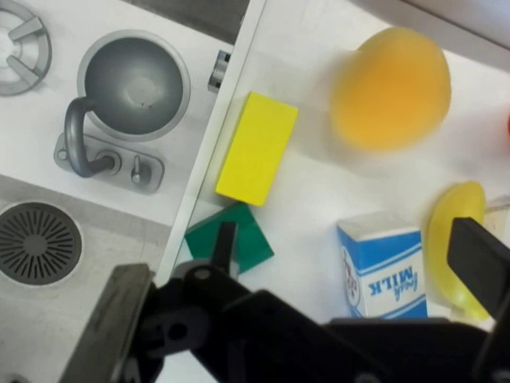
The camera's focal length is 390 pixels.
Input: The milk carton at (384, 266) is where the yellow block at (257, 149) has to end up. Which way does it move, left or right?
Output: right
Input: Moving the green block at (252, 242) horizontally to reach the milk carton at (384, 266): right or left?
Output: right
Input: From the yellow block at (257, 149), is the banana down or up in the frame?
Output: down
